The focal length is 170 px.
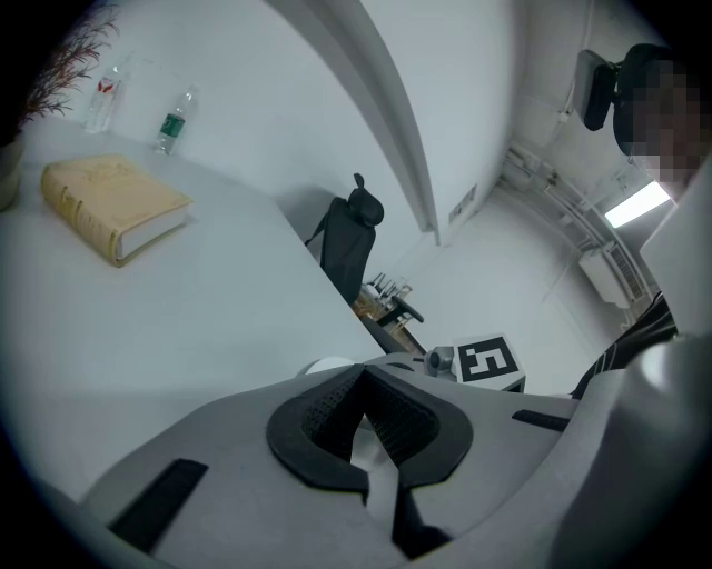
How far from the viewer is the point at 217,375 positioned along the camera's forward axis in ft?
0.399

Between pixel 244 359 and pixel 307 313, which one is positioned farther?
pixel 307 313

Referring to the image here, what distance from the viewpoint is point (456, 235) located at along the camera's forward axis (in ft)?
7.814

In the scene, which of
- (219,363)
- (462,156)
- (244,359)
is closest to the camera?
(219,363)

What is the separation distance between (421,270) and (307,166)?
2.329m

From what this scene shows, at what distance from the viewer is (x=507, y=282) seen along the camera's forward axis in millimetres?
2010

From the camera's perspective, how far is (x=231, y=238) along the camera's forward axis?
280mm

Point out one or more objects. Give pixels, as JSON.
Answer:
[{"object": "plate", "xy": [325, 366]}]

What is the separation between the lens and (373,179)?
94.0 centimetres

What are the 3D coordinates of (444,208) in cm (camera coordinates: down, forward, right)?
(-76.6, 150.8, 84.4)

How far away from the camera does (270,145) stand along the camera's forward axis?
19.32 inches

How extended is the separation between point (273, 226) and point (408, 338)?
263.9 centimetres

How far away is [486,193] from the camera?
2046 millimetres

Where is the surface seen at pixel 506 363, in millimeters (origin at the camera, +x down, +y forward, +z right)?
(72, 115, 131)

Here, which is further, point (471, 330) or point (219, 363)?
point (471, 330)

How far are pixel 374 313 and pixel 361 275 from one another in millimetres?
978

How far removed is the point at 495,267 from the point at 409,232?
1.515m

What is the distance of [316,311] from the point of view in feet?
1.023
